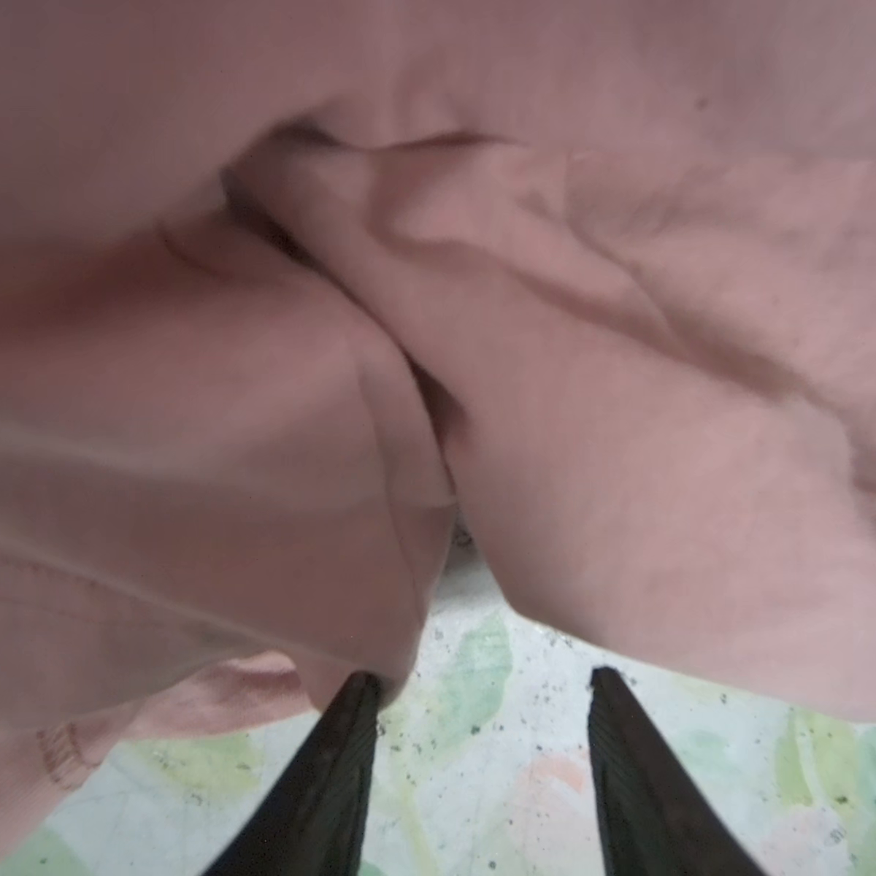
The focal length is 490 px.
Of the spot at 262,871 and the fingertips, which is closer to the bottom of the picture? the spot at 262,871
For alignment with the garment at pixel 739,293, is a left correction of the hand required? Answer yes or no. no
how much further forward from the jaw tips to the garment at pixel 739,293 around 32 millimetres
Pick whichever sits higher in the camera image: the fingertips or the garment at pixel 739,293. the garment at pixel 739,293
